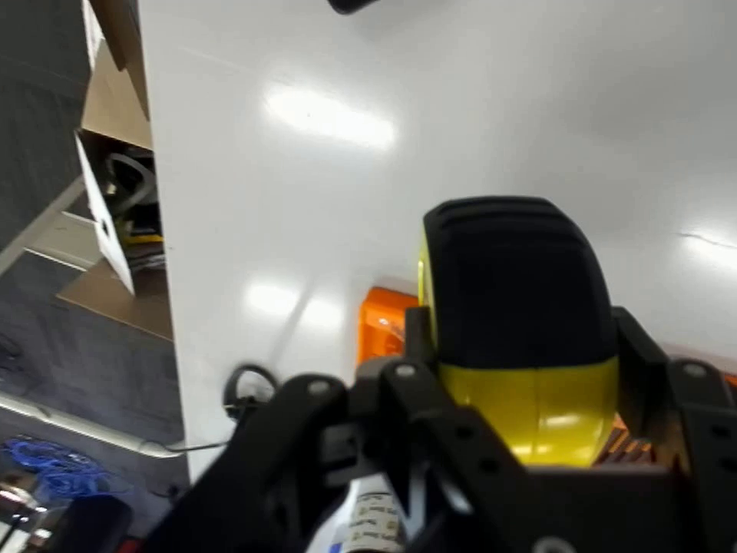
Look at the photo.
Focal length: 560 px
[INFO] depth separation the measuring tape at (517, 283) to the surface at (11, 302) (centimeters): 232.1
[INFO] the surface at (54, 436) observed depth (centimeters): 325.6
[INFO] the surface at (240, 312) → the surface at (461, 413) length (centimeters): 29.9
